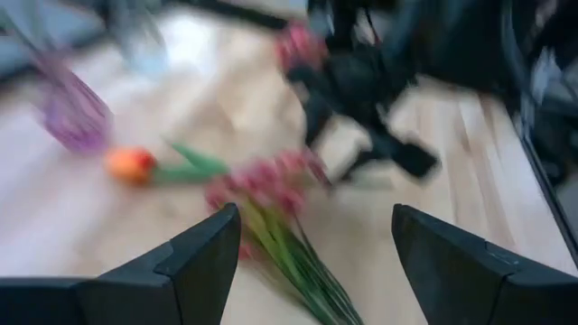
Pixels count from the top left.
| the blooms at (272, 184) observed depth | 26.0 centimeters |
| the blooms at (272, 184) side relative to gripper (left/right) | left |
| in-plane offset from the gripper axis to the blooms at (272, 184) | 2.8 centimeters to the left and 4.9 centimeters down |
